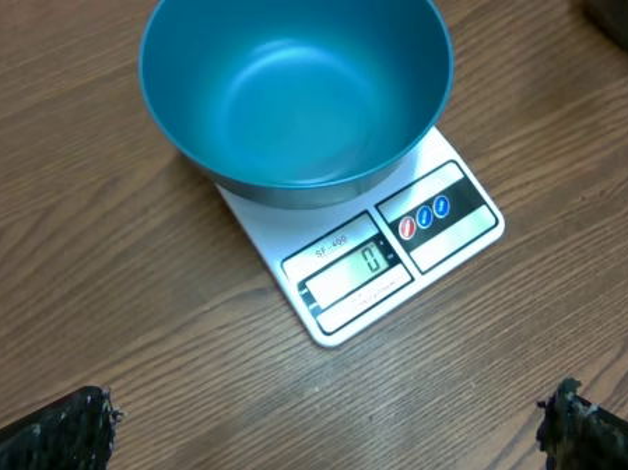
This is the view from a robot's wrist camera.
Prompt: How far forward until the jaws are level with the white scale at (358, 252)? Roughly is fine.
Response: approximately 19 cm

Prompt: How far is the blue bowl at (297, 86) from where the fingertips are? Roughly is fine.
Response: approximately 26 cm

Prompt: Check whether the white scale lies right of the TCP.
Response: yep

